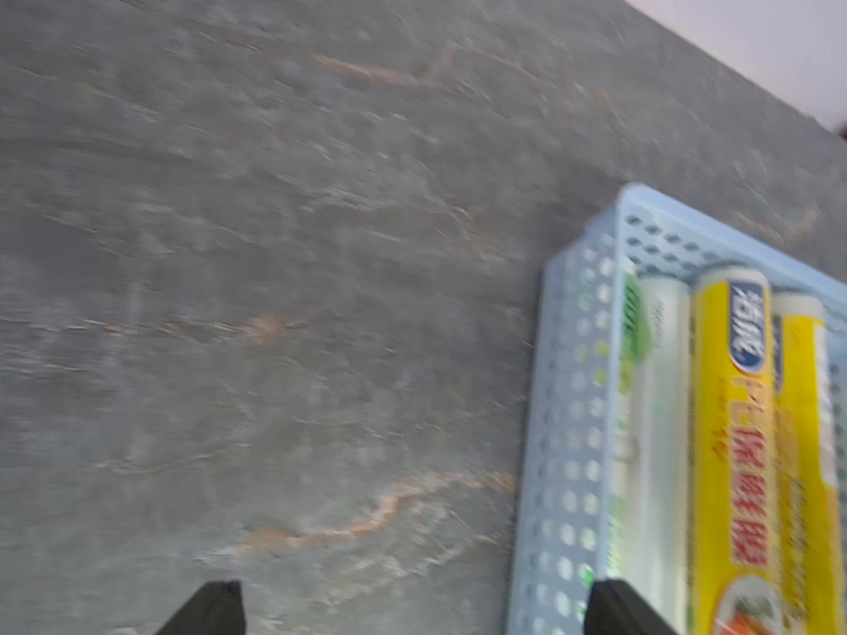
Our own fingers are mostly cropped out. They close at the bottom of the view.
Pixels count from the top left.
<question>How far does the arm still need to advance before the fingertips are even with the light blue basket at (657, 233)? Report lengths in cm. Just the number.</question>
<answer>21.9</answer>
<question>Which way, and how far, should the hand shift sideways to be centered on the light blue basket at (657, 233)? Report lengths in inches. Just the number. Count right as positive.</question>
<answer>5.9</answer>
